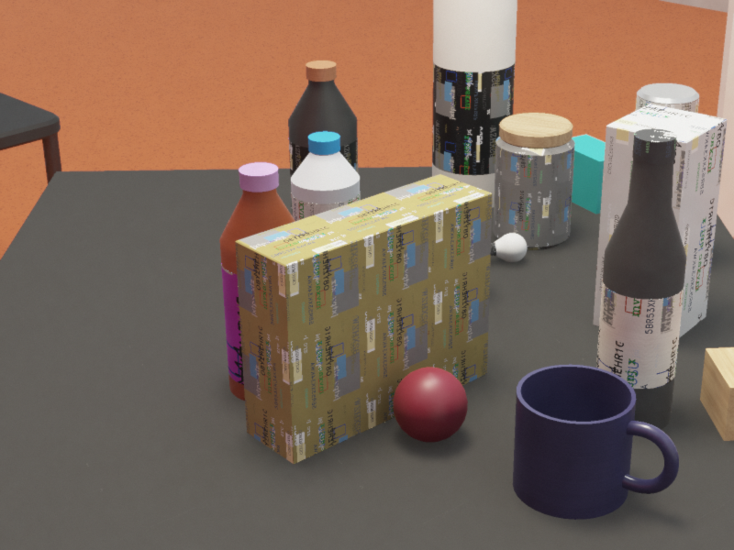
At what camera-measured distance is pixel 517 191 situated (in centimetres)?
128.4

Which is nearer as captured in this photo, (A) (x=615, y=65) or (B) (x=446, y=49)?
(B) (x=446, y=49)

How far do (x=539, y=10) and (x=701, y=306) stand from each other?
3.899 meters

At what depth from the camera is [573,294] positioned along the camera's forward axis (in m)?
1.215

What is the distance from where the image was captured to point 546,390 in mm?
935

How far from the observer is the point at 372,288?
3.130ft

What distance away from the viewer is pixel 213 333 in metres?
1.153

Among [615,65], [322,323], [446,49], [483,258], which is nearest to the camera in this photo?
[322,323]

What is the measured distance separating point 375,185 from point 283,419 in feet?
1.900

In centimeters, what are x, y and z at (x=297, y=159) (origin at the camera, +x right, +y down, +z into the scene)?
(-6.9, -11.5, 128.4)

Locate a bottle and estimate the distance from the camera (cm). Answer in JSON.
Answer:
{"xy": [645, 282], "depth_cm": 93.7}

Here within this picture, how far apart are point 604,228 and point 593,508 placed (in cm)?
30.7

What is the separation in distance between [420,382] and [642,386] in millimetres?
169

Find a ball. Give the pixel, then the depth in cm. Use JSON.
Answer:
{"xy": [429, 404], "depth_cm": 95.1}

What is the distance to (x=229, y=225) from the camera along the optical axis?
999mm

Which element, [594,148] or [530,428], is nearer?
[530,428]

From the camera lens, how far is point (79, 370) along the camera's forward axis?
3.588ft

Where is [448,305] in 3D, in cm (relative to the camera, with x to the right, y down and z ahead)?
(6.4, 2.4, 101.7)

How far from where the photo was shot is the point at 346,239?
36.57 inches
